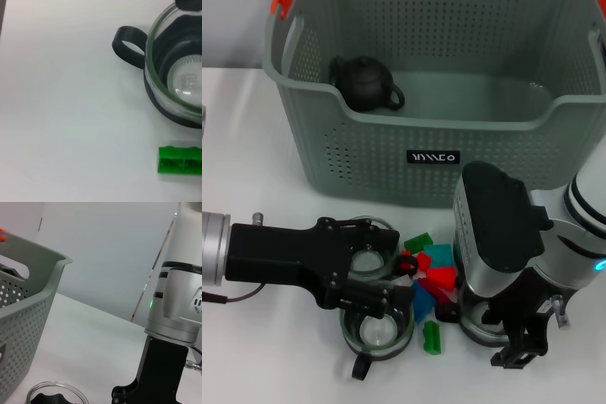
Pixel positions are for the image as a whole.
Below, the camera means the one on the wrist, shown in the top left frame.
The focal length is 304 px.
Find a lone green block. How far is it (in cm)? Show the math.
Location: (183, 160)
Endpoints: (183, 174), (184, 147)
Size in pixels = sqrt((184 - 183)^2 + (174 - 147)^2) = 27 px
Actual size ≈ 1.8 cm
Distance from the camera = focal length * actual size / size in pixels = 304 * 1.8 / 27 = 20.3 cm
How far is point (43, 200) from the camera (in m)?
0.211
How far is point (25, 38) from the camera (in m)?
0.244
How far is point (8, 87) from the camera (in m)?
0.235
